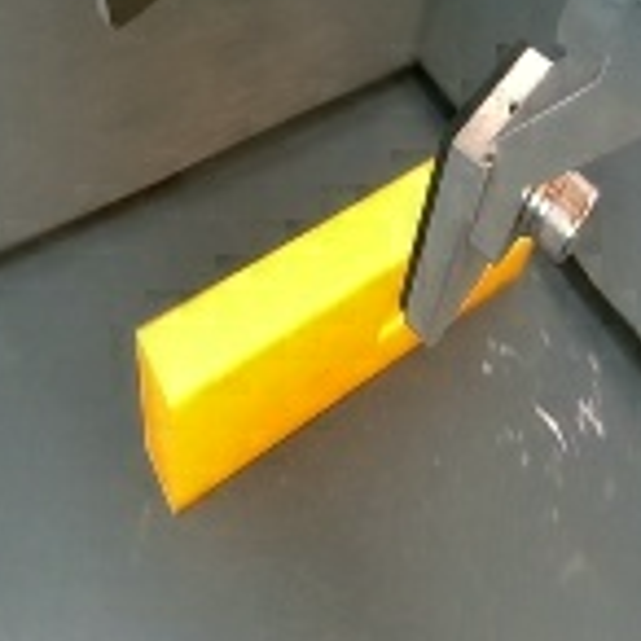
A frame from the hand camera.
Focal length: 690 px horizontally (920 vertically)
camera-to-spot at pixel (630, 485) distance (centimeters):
24
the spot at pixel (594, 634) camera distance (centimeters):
22
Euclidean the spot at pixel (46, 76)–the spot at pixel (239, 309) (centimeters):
11
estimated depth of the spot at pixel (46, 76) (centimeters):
23
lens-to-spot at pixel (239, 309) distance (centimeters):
19
